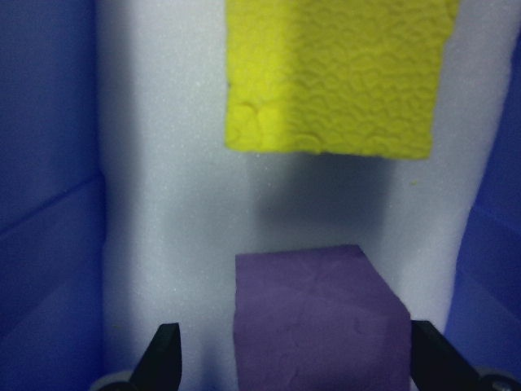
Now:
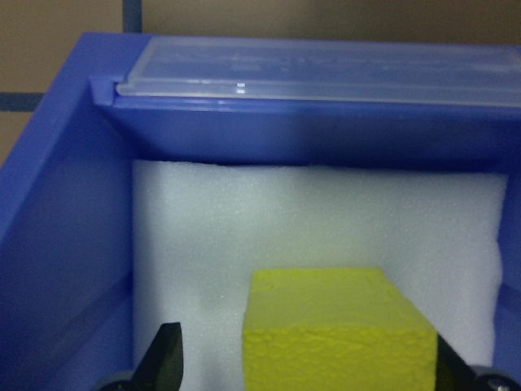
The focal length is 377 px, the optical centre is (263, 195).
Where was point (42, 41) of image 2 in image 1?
out of view
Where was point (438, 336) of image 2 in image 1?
on the gripper
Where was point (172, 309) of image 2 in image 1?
[142, 19]
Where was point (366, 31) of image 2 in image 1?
out of view
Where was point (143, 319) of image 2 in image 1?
[109, 31]
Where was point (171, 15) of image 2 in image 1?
out of view
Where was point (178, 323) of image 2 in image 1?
on the gripper
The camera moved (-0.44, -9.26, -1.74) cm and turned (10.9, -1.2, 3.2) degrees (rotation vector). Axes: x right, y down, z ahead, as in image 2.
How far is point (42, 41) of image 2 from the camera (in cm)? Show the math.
Match in image 1: out of view, so can't triangulate
Depth ~ 19.9 cm
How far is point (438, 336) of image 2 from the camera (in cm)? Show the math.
Match in image 1: it moves with the camera, so can't triangulate
Depth ~ 12.8 cm
